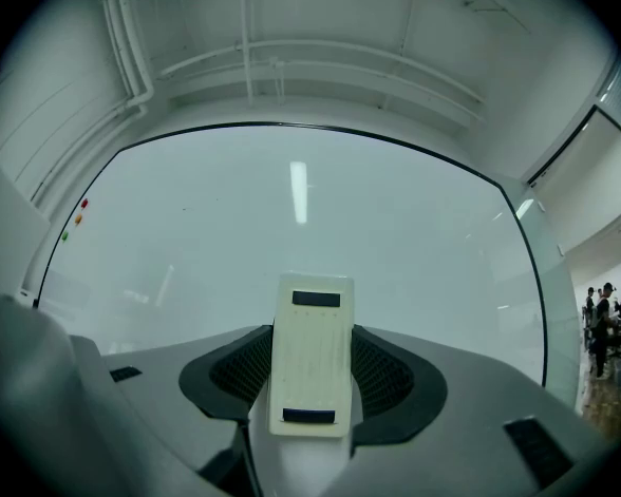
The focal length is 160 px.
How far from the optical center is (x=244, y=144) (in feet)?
0.784

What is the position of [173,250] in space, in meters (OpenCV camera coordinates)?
(-0.153, 0.003, 0.148)

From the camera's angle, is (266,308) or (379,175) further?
(379,175)

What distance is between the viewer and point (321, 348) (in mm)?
88

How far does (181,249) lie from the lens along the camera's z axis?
149mm

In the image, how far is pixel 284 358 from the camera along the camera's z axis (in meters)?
0.085

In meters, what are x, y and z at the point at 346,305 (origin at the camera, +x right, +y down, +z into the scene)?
(0.024, 0.037, 0.100)

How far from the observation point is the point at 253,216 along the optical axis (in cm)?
17.0

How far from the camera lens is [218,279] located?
0.137m

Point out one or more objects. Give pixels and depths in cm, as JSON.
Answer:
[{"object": "cream eraser", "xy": [313, 351], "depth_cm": 8.7}]

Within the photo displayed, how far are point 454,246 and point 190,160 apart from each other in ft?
1.409

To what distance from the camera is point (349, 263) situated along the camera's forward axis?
0.149 m

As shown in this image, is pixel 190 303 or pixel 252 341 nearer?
pixel 252 341

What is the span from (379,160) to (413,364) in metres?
0.269

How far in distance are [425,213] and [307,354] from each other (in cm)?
21.2

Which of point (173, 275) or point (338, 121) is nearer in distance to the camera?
point (173, 275)

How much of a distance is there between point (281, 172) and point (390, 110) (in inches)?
81.76

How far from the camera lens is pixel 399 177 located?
0.689ft
